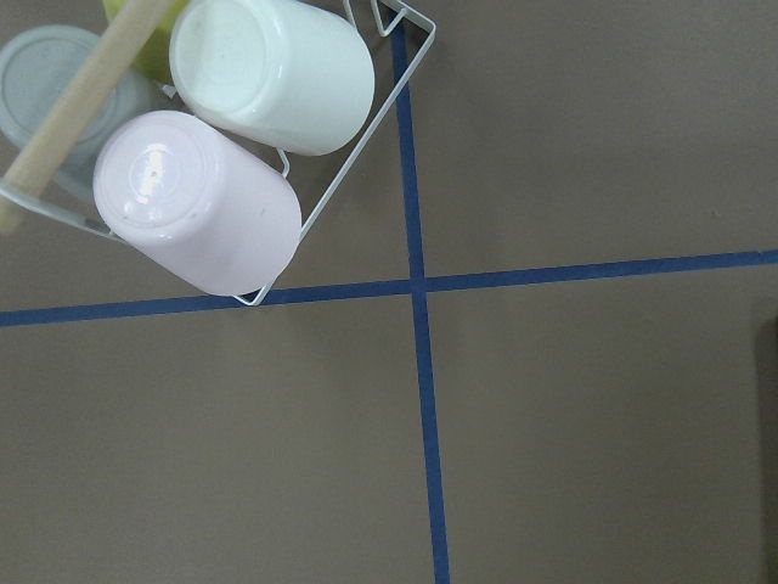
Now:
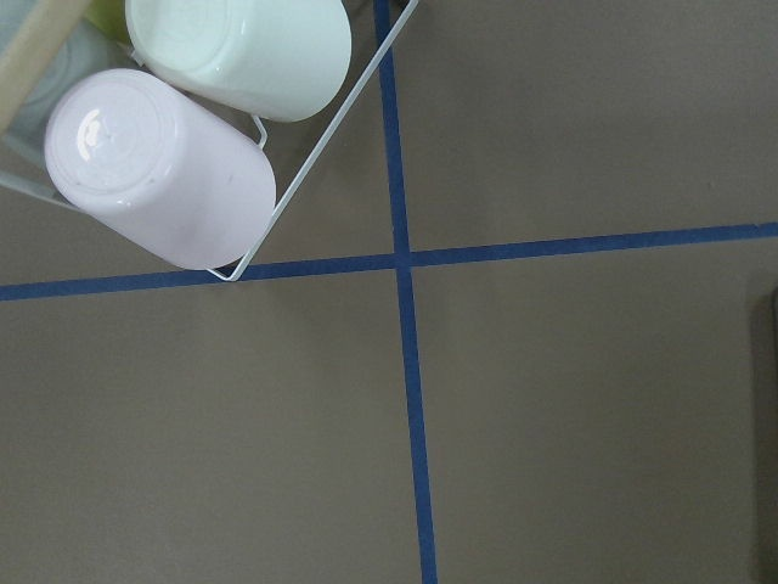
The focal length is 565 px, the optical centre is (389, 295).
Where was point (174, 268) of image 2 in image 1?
[200, 293]
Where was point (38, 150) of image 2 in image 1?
[85, 185]
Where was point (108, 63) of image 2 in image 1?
[150, 103]
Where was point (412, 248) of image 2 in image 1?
[427, 274]
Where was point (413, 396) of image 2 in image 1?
[429, 417]
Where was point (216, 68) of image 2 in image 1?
[254, 110]
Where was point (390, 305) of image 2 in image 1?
[406, 329]
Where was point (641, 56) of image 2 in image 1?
[646, 91]
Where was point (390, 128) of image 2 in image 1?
[407, 159]
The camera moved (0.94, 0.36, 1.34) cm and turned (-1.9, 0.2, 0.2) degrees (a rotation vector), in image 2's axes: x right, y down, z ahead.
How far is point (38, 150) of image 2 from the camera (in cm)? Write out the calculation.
In image 1: (85, 185)
Lens distortion: small
With the camera's turn undone = (85, 185) rotated by (1.9, -0.2, -0.2) degrees = (80, 166)
Parallax in x = 80 − 38 = 42 px
Pixels from centre = 80 − 389 = -309 px
Depth = (focal length × move right − pixels from centre × move ahead) ÷ parallax = (565 × 0.94 − (-309) × 1.34) ÷ 42 = (531.1 − (-414.06)) ÷ 42 = 945.16 ÷ 42 = 22.5 cm
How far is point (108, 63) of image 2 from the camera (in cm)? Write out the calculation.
In image 1: (150, 103)
Lens distortion: small
With the camera's turn undone = (150, 103) rotated by (1.9, -0.2, -0.2) degrees = (144, 82)
Parallax in x = 144 − 108 = 36 px
Pixels from centre = 144 − 389 = -245 px
Depth = (focal length × move right − pixels from centre × move ahead) ÷ parallax = (565 × 0.94 − (-245) × 1.34) ÷ 36 = (531.1 − (-328.3)) ÷ 36 = 859.4 ÷ 36 = 23.9 cm
